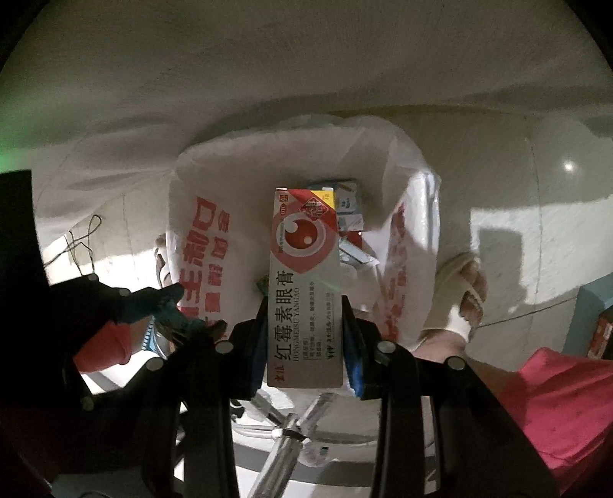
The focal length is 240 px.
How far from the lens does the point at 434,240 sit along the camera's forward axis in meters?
0.146

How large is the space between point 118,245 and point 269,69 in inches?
29.02

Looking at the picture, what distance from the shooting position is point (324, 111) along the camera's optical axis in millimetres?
170

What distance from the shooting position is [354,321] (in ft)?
0.310

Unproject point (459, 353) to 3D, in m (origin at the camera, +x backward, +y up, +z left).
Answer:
(-0.238, -0.140, -0.201)

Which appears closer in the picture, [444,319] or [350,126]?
[350,126]

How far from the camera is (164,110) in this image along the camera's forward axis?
104mm

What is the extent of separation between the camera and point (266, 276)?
344 mm

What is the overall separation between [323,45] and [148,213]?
588 mm

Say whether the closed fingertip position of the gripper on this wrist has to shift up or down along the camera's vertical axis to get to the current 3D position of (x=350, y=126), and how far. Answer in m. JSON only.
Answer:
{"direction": "up", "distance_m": 0.116}

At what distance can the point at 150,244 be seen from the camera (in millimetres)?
512

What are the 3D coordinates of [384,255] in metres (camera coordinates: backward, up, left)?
(-0.300, -0.012, -0.103)

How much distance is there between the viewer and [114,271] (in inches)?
23.31

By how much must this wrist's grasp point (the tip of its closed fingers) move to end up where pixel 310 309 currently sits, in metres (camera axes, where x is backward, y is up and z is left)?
(0.029, 0.009, -0.001)

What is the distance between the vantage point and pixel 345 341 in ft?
0.303

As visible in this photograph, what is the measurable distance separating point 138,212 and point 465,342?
75.1 centimetres

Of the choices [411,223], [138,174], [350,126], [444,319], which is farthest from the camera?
[444,319]

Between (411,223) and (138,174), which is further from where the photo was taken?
(138,174)

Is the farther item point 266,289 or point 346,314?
point 266,289

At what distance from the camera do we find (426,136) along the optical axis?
31.5cm

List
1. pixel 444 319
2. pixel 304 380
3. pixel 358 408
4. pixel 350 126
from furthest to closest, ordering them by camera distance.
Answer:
1. pixel 358 408
2. pixel 444 319
3. pixel 350 126
4. pixel 304 380

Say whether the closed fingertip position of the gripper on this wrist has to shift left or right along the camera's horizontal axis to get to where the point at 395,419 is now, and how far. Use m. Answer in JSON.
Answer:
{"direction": "right", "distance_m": 0.022}

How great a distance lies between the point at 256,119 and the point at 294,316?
0.150 meters

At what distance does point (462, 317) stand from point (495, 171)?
9.88 inches

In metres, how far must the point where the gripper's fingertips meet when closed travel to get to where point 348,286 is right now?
0.175

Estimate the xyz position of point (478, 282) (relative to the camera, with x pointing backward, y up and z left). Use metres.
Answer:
(-0.293, -0.056, -0.268)

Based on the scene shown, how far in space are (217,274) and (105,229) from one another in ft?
2.115
